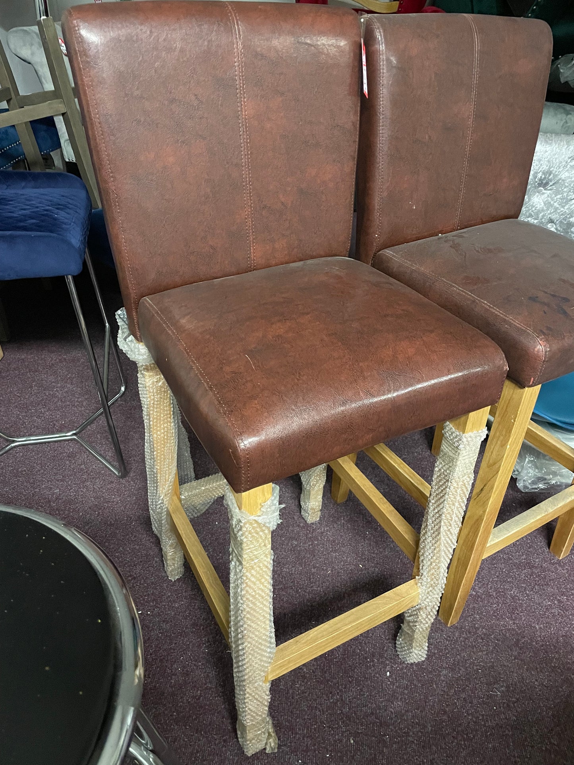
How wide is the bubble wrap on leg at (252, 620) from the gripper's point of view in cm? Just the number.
5.7

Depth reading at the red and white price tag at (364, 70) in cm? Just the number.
108.5

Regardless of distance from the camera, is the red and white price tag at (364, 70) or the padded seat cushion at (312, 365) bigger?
padded seat cushion

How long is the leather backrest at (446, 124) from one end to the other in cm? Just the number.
45.9

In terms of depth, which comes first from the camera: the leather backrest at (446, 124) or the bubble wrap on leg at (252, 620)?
bubble wrap on leg

